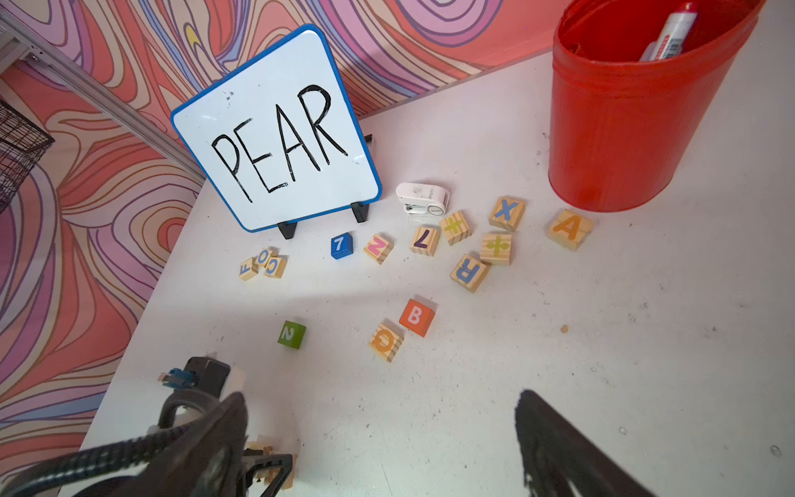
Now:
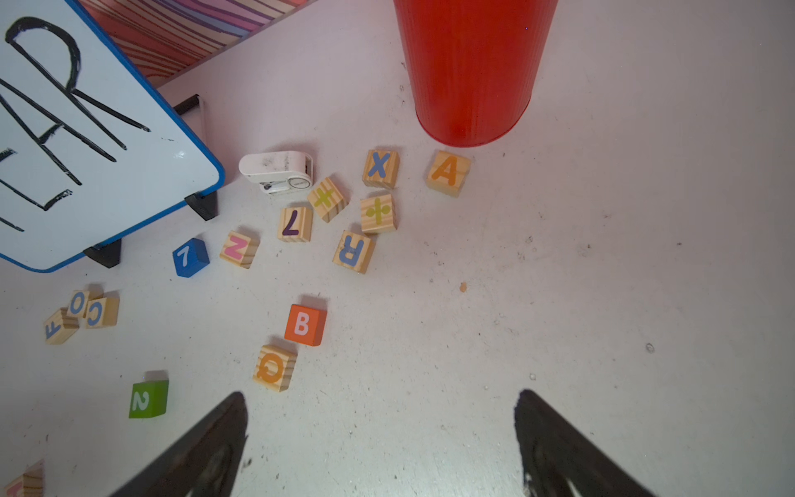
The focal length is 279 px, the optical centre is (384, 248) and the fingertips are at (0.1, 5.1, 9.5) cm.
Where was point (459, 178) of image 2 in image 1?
[580, 235]
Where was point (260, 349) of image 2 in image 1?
[378, 324]
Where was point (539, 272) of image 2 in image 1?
[649, 337]
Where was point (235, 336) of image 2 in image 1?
[359, 311]
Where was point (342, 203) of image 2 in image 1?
[467, 233]
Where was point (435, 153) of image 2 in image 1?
[560, 210]
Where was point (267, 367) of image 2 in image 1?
[381, 339]
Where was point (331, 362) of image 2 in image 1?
[430, 354]
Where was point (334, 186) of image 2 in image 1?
[463, 219]
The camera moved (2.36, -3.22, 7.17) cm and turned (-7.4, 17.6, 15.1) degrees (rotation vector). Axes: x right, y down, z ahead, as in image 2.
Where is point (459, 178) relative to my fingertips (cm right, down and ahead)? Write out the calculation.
Match in image 1: (580, 235)
Lens distortion: small
Corrected for the turn = (580, 235) rotated by (7.4, -17.6, -15.1) degrees = (463, 169)
Shift in y = 169 - 178 = -9 px, too small to triangulate
Depth by eye ≈ 24.5 cm
Right of the camera ≈ 6.6 cm
Down from the camera ≈ -5.7 cm
Offset = (right, down, depth) - fingertips = (6.6, -5.7, 24.5) - (0.1, 5.1, 9.5) = (6.5, -10.8, 15.0) cm
Between the fingers? no
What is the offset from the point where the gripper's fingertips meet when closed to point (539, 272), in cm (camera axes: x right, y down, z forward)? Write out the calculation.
Match in image 1: (649, 337)
Lens distortion: small, but non-square pixels can throw off triangulation
Depth by eye ≈ 22.3 cm
Right of the camera = (x - centre x) · depth / focal length = (539 - 384) · 22.3 / 279 = 12.4 cm
Down from the camera = (y - centre y) · depth / focal length = (272 - 248) · 22.3 / 279 = 1.9 cm
Offset = (right, down, depth) - fingertips = (12.4, 1.9, 22.3) - (0.1, 5.1, 9.5) = (12.3, -3.2, 12.8) cm
Between the fingers? no
